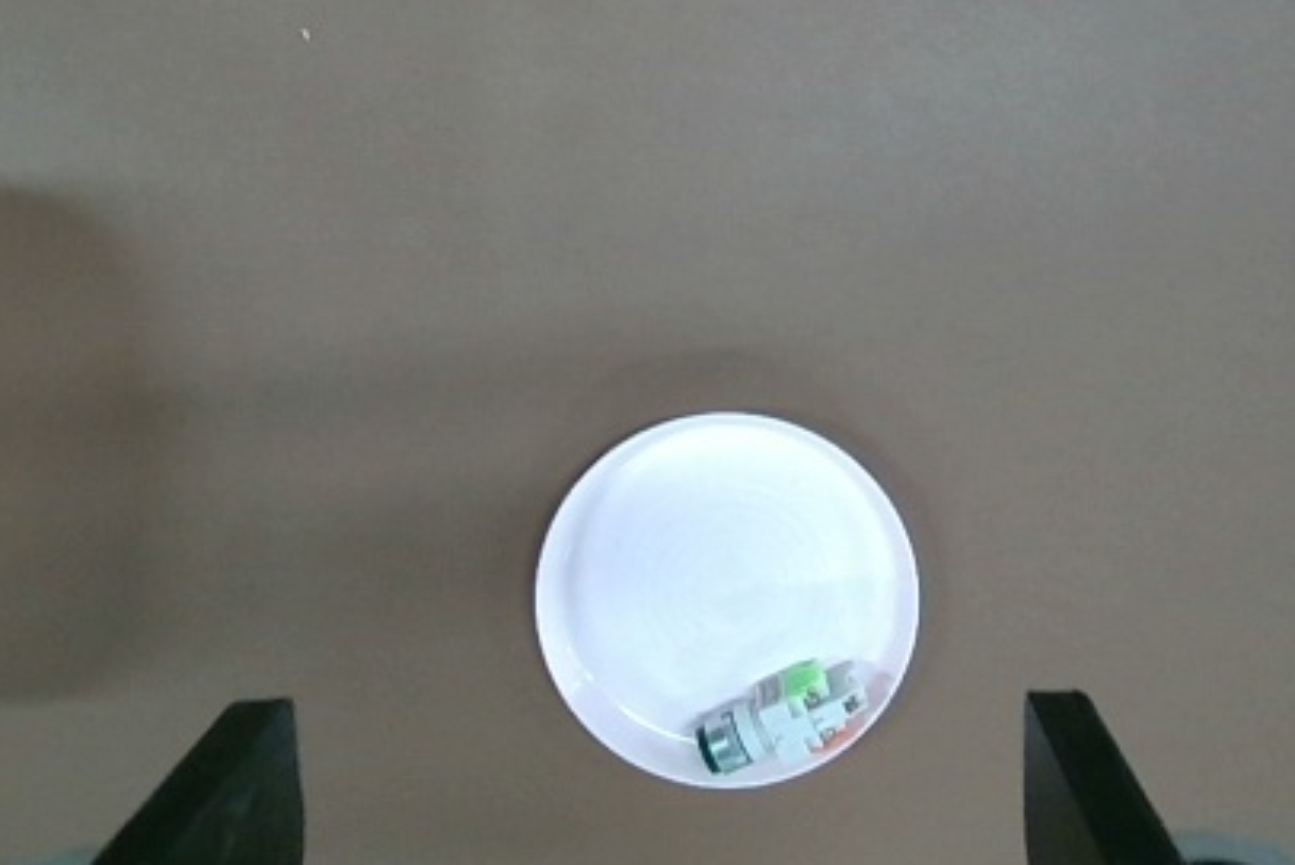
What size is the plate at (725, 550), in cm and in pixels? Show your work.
Actual size ≈ 18.4 cm
Edge pixels: (537, 600), (917, 600)
Apparent size = 917 - 537 = 380 px
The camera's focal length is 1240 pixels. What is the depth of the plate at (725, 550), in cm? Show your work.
Depth = focal length × actual size / apparent size = 1240 × 18.4 / 380 = 60.0 cm
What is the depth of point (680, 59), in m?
0.59
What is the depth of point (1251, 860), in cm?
61.6
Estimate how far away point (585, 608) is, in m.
0.61
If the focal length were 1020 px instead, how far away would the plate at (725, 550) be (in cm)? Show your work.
Depth = focal length × actual size / apparent size = 1020 × 18.4 / 380 = 49.4 cm
